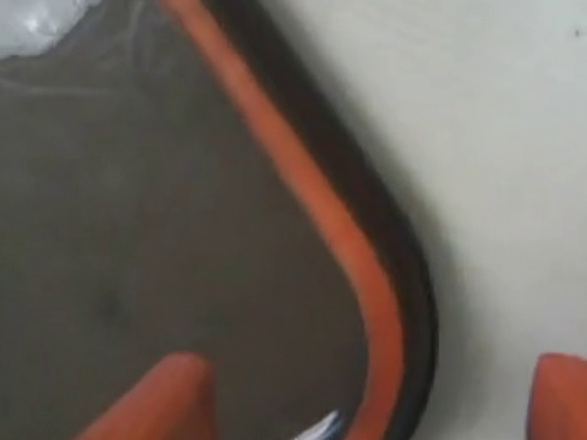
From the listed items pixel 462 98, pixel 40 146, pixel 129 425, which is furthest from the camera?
pixel 40 146

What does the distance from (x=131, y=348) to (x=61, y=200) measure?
32mm

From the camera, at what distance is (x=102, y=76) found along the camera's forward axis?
6.36 inches

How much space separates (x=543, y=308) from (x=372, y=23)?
0.059 metres

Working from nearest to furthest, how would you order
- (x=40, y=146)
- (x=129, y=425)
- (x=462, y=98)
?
(x=129, y=425) → (x=462, y=98) → (x=40, y=146)

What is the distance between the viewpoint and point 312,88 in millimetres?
149

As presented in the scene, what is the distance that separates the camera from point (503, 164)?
0.145 m

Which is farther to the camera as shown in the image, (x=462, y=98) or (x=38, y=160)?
(x=38, y=160)

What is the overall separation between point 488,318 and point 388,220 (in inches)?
1.03

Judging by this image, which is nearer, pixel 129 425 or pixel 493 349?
pixel 129 425

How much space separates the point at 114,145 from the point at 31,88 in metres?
0.019

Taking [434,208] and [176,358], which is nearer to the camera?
[176,358]

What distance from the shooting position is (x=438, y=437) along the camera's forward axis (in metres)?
0.162

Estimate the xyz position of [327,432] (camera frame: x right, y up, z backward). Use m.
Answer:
(0.007, -0.041, -0.164)

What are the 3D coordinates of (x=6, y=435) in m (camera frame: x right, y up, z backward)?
(-0.059, -0.045, -0.187)

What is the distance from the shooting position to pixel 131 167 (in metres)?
0.165

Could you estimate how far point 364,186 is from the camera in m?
0.149

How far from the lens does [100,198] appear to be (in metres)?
0.168

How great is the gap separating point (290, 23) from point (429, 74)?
2.6 centimetres

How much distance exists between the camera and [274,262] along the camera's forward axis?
16.2 centimetres

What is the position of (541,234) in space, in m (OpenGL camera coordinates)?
(0.044, -0.003, -0.147)

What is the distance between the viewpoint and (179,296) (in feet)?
0.554

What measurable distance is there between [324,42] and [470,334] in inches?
2.34
